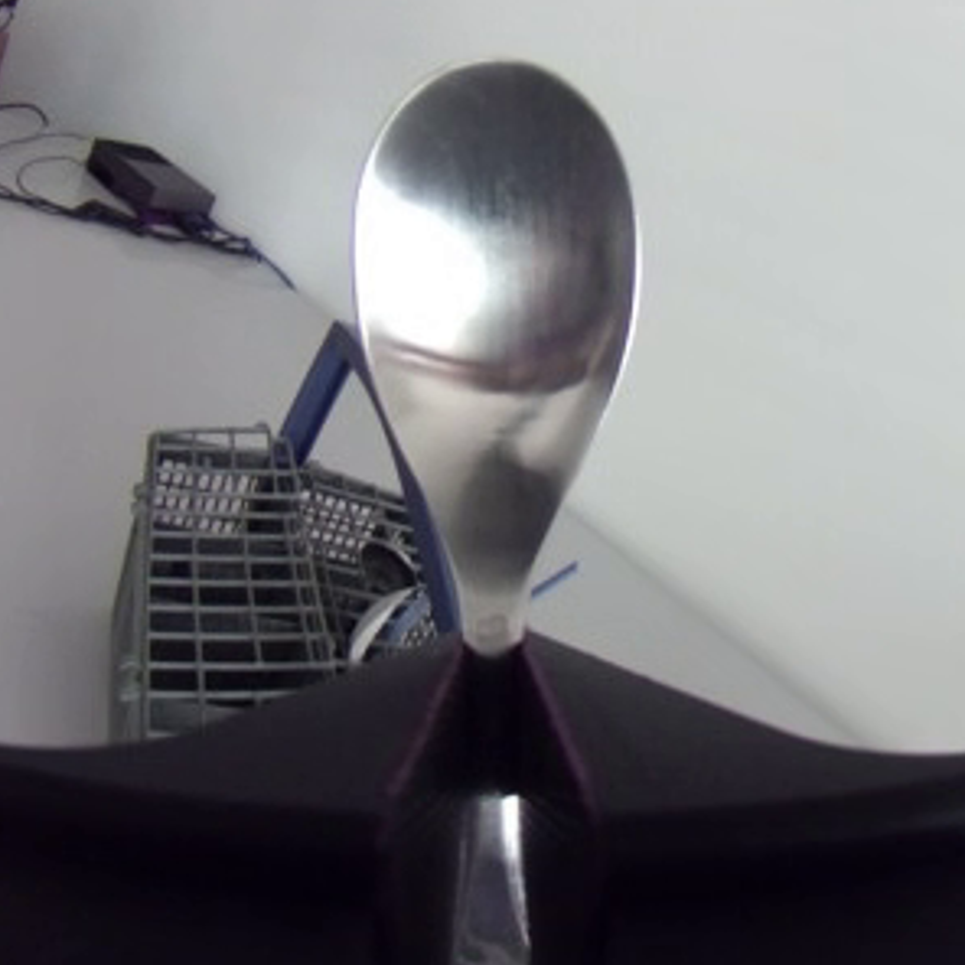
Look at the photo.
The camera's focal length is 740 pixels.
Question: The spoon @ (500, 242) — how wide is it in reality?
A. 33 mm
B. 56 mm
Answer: A. 33 mm

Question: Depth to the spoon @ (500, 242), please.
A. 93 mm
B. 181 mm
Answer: A. 93 mm

